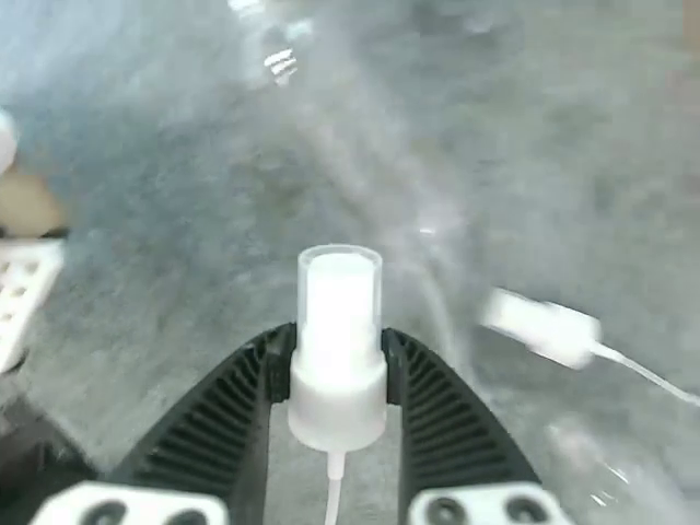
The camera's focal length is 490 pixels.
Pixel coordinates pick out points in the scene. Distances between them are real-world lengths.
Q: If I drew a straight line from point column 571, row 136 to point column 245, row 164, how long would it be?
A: About 0.125 m
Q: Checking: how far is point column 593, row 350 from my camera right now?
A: About 0.211 m
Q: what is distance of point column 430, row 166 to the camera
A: About 0.190 m
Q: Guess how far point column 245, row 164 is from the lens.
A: About 0.188 m
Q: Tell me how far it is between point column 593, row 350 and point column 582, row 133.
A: About 0.090 m
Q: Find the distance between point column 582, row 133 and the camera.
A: About 0.189 m
